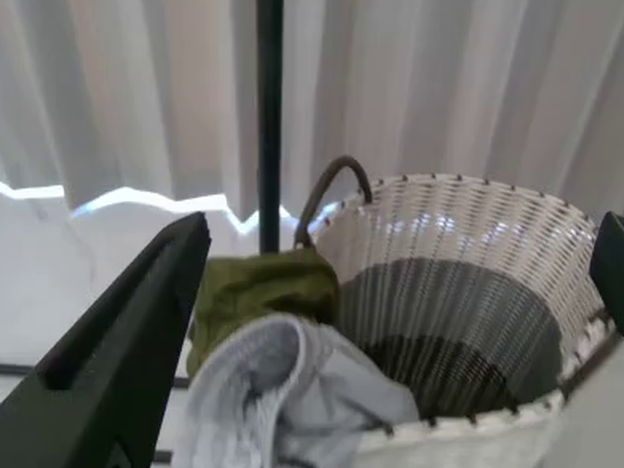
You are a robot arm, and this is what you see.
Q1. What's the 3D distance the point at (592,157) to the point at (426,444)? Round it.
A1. I'd say 107 cm.

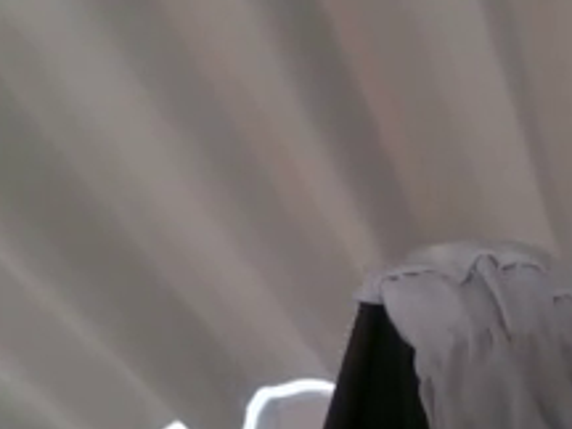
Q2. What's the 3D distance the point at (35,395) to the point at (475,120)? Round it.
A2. I'd say 82 cm.

